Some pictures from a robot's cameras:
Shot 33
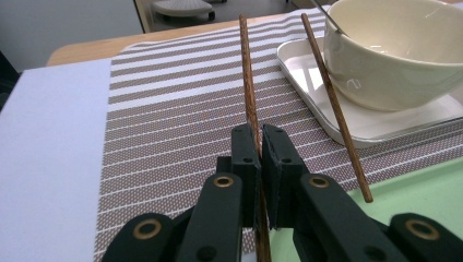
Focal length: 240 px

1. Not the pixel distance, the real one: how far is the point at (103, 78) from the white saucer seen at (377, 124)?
27.7 cm
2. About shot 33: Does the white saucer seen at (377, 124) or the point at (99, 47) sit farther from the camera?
The point at (99, 47)
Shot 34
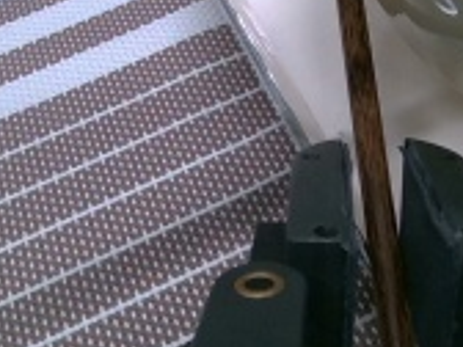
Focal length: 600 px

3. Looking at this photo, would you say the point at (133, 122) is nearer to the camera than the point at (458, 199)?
No
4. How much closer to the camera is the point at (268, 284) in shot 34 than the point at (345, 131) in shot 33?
10.0 cm
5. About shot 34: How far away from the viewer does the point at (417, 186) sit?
8.6 cm
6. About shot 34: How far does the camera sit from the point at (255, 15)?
16.2 cm
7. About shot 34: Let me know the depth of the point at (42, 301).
13.5 cm
